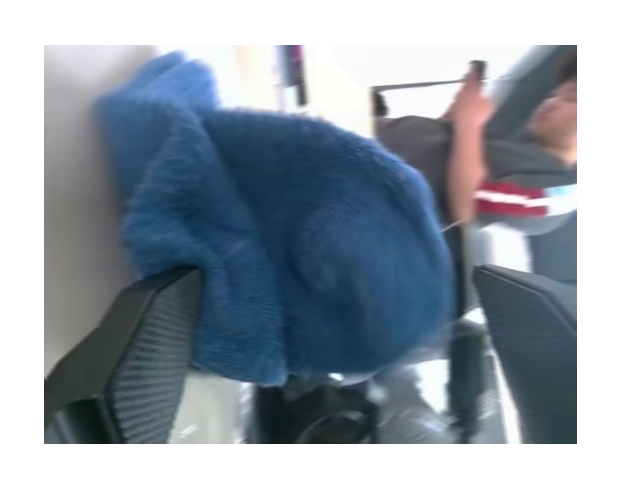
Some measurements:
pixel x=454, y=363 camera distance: 0.15m.
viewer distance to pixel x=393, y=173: 0.10m.
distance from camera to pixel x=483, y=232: 0.16m.
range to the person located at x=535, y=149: 0.96m.
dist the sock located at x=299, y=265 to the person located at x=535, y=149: 1.03m.
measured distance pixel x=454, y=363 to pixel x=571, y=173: 0.97m.
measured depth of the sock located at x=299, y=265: 0.11m.
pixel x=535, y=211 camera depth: 0.90m.
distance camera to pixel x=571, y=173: 0.93m.
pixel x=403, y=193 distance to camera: 0.10m.
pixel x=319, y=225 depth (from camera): 0.10m.
